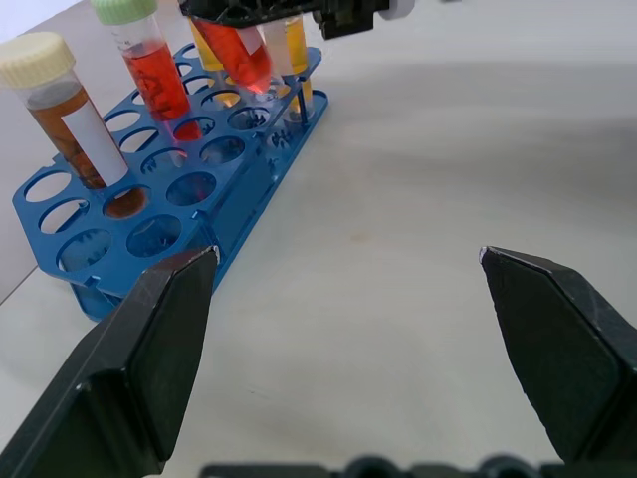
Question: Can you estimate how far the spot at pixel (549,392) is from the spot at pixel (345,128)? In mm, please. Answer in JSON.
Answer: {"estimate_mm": 266}

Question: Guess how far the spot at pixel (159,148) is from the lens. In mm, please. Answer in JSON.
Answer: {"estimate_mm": 244}

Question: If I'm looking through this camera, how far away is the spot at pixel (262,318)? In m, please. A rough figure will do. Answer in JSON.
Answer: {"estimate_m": 0.21}

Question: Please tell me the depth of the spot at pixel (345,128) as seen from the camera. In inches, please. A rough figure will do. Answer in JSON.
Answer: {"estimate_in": 12}

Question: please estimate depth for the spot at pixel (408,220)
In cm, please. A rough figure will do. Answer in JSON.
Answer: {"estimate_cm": 24}

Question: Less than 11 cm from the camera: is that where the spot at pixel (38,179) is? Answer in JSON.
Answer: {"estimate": false}

